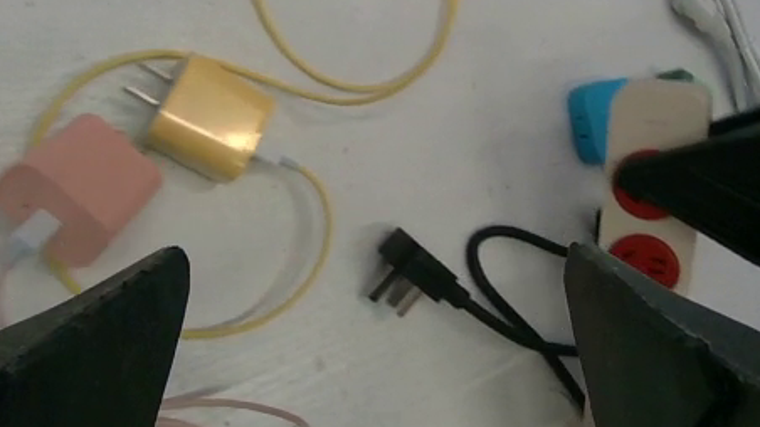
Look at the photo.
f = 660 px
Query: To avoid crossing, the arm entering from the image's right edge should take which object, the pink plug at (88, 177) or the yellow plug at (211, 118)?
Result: the yellow plug
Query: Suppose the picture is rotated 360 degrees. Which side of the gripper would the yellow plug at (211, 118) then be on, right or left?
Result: left
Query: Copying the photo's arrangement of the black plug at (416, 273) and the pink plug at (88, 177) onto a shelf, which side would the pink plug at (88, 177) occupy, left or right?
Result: left
